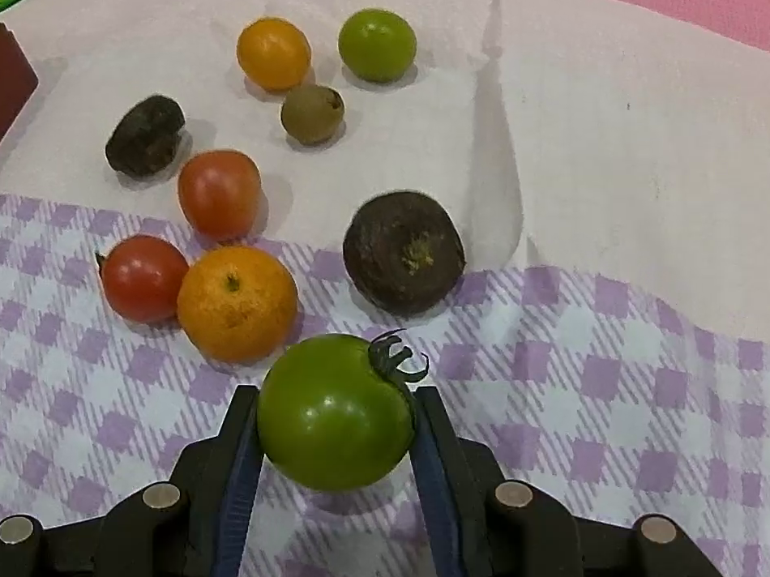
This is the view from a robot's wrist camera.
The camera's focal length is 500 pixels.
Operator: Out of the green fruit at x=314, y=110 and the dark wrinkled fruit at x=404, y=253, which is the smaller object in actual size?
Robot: the green fruit
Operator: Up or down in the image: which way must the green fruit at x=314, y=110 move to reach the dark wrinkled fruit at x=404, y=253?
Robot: down
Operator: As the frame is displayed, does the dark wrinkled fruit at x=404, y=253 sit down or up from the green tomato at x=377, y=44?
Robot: down
